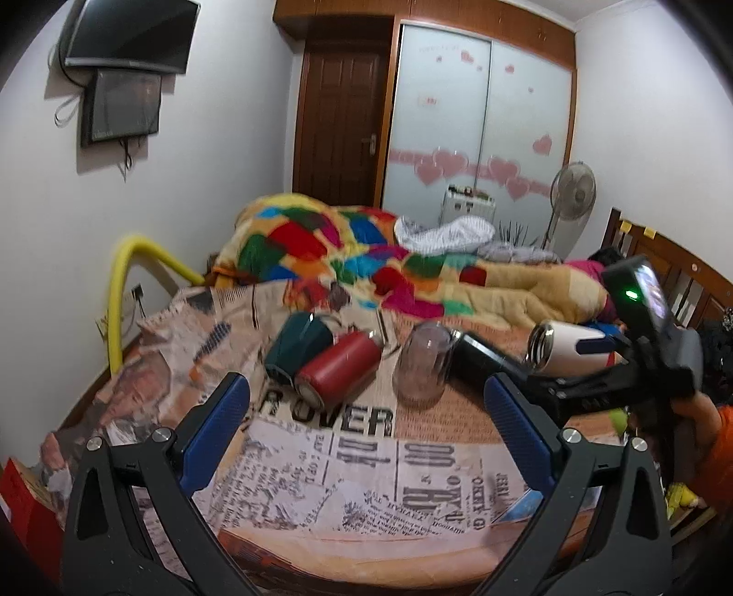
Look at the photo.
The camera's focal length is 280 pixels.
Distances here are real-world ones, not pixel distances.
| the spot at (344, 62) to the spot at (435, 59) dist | 1023 mm |
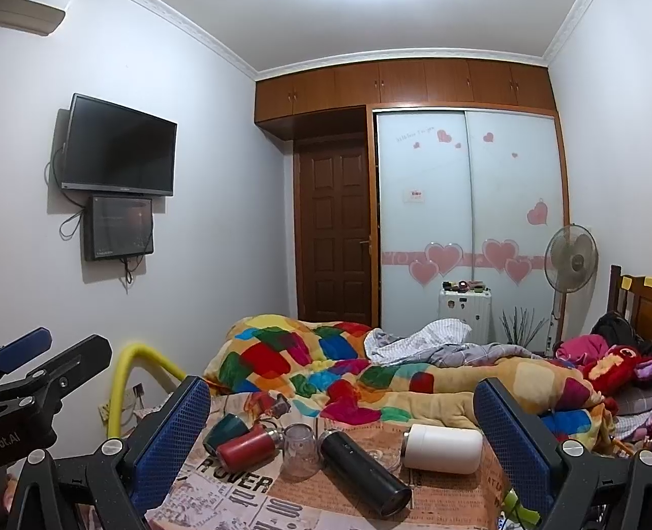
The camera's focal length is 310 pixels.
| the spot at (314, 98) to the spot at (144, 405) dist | 2518 mm |
